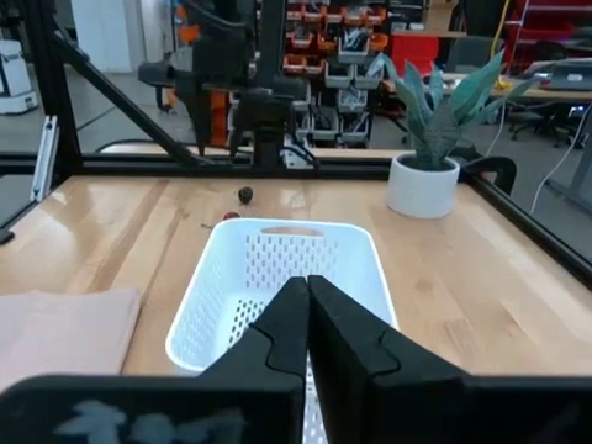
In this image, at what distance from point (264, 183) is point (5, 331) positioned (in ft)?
1.541

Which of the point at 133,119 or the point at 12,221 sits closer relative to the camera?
the point at 12,221

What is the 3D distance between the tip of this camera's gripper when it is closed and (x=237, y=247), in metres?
0.308

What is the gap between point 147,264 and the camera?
48.0 centimetres

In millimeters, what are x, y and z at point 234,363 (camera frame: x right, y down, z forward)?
(-9, 21, 60)

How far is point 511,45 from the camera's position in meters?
4.657

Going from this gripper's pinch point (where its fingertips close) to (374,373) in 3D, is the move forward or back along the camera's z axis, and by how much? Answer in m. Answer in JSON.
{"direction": "back", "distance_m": 0.051}

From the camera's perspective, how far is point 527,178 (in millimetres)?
3703

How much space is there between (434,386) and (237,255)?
381 millimetres

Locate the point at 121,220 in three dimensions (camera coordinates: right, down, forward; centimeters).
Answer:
(-26.2, -0.3, 57.7)

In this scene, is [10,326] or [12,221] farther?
[12,221]

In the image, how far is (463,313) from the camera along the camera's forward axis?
43.6 cm

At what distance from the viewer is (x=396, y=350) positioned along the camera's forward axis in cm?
6.6

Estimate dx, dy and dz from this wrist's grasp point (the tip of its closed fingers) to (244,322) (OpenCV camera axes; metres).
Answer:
(-0.054, 0.081, 0.283)

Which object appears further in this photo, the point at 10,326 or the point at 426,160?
the point at 426,160

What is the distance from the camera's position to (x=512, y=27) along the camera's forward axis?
4612 millimetres

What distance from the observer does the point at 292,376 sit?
0.055 m

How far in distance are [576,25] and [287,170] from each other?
18.148ft

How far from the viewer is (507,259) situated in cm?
54.0

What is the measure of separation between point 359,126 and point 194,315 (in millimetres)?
2475

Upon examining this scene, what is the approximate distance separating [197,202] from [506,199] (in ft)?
1.673

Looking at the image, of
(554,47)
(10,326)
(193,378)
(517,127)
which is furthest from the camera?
(517,127)

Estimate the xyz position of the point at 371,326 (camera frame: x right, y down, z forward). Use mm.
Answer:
(14, 19, 75)

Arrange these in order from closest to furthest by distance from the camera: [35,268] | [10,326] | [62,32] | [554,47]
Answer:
[10,326] < [35,268] < [62,32] < [554,47]

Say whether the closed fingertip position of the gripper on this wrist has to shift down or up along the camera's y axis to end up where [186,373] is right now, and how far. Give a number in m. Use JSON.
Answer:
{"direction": "down", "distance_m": 0.071}

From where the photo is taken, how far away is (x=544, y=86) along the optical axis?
102.01 inches

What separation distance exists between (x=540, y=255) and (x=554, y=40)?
541.3 cm
